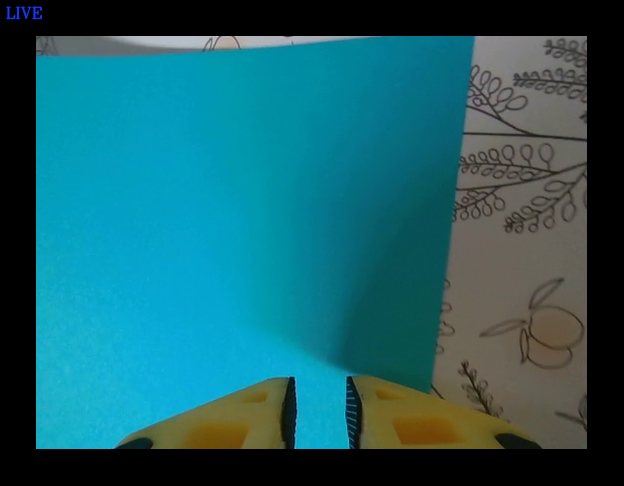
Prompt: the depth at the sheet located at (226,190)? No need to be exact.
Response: 0.11 m

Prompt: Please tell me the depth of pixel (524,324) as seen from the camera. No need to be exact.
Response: 0.08 m

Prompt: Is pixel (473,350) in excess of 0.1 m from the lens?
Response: No

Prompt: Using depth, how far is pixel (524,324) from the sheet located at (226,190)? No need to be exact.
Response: 0.08 m

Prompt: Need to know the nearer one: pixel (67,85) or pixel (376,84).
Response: Pixel (376,84)

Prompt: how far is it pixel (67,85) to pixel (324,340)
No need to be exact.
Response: 0.12 m

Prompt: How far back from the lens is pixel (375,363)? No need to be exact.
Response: 0.10 m

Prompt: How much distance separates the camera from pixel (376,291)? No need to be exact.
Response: 0.09 m

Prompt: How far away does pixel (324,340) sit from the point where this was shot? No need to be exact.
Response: 0.10 m

